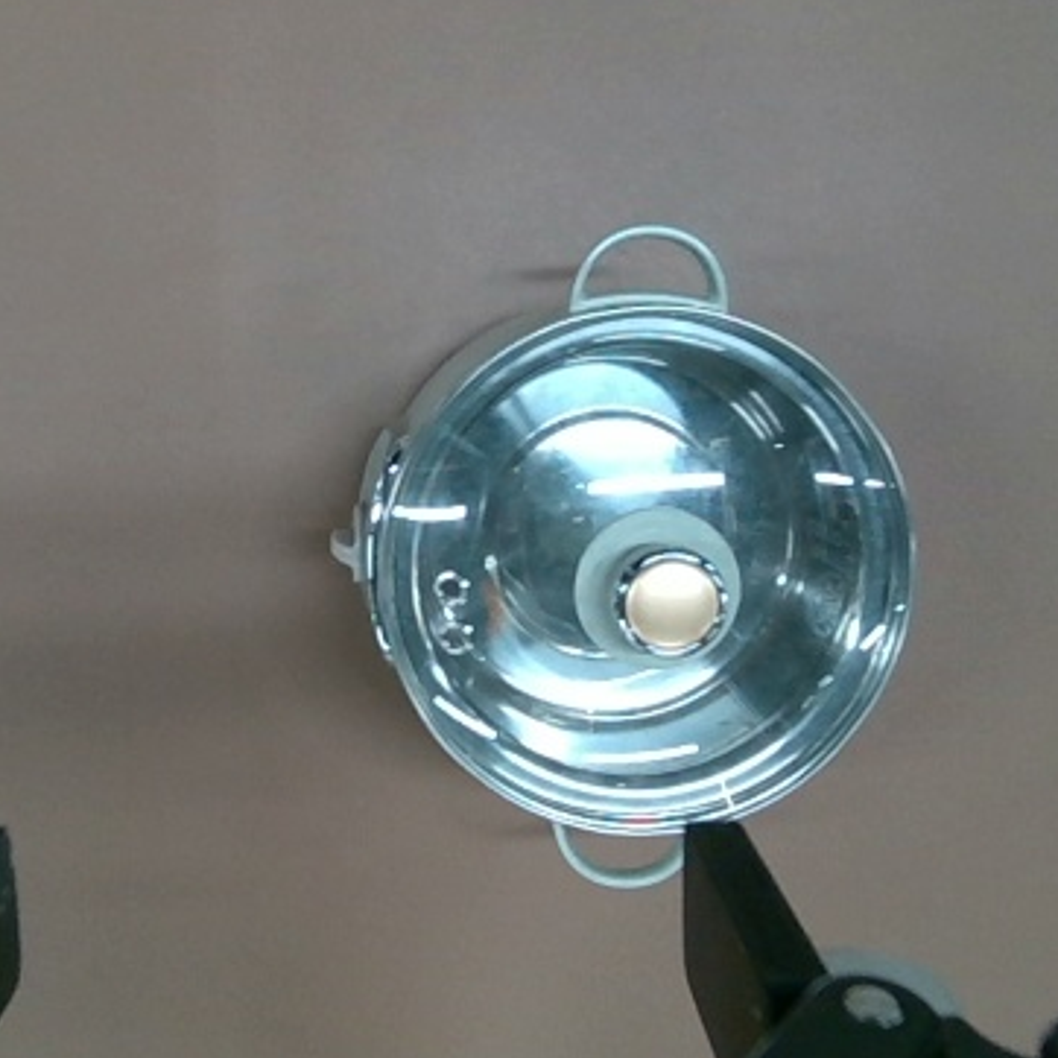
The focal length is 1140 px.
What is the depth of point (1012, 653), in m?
0.647
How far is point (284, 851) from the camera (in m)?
0.653
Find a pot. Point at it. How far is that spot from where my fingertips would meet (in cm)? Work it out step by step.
Where the fingertips would meet: pixel (350, 843), depth ≈ 16.4 cm
Pot: pixel (629, 542), depth ≈ 46.8 cm
Forward = object depth − fingertip depth = 46.8 − 16.4 = 30.4 cm
Right of the fingertips ≈ 9.5 cm
Down from the fingertips ≈ -1.4 cm
Distance = √(forward² + right² + down²) = √(30.4² + 9.5² + (-1.4)²) = 31.9 cm
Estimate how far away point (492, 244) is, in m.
0.625
